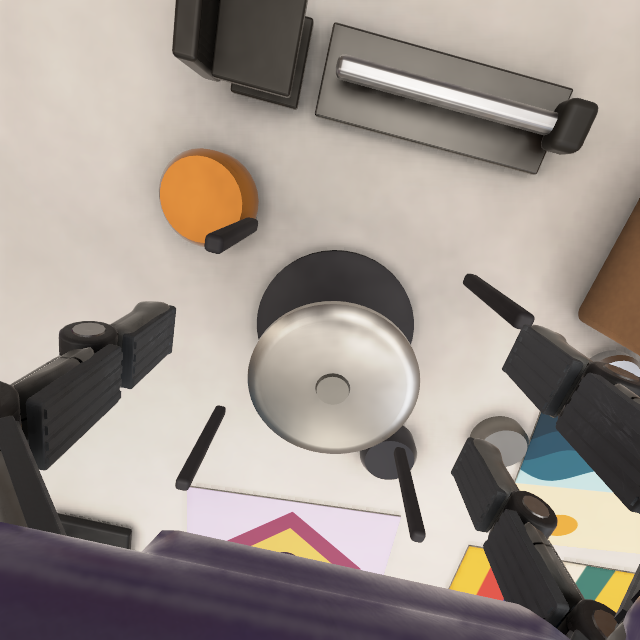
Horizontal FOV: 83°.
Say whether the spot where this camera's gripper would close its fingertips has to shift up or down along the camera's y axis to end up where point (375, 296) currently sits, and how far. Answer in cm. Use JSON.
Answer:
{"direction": "up", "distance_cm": 4.0}

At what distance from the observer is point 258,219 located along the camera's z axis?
316mm

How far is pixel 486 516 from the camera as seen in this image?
13.1 centimetres

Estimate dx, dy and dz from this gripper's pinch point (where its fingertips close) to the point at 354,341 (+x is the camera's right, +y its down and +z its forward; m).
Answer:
(0.018, -0.005, 0.088)

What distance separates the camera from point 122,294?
348 millimetres

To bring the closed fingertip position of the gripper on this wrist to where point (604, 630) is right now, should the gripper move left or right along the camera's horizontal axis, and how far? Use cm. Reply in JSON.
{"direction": "right", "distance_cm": 6.5}

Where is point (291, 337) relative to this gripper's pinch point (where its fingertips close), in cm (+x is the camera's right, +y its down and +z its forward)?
(-2.3, -0.8, 8.9)

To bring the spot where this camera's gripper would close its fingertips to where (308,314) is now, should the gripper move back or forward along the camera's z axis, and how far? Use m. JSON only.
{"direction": "forward", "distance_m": 0.084}

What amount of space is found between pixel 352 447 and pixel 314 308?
11.1cm

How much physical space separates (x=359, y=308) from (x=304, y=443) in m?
0.111

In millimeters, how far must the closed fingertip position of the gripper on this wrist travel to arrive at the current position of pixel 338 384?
100

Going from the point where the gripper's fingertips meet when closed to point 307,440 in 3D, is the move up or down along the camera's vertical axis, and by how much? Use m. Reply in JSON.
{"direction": "down", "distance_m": 0.070}

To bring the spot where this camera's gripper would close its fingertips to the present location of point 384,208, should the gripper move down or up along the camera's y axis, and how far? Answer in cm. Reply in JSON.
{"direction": "up", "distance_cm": 11.4}

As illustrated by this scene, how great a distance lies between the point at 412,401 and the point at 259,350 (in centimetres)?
11.1

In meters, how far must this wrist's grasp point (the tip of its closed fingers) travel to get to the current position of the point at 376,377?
0.104

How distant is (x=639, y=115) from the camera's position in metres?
0.274

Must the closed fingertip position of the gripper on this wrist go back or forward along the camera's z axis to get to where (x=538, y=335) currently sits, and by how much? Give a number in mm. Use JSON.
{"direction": "back", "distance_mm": 21}

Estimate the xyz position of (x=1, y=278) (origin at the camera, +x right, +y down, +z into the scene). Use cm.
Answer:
(-30.8, -4.0, 34.8)

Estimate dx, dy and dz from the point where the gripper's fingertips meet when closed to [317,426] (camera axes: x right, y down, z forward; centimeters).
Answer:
(-0.7, 5.8, 11.4)

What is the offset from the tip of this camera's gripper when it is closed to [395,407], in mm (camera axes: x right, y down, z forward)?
(48, 42, 105)
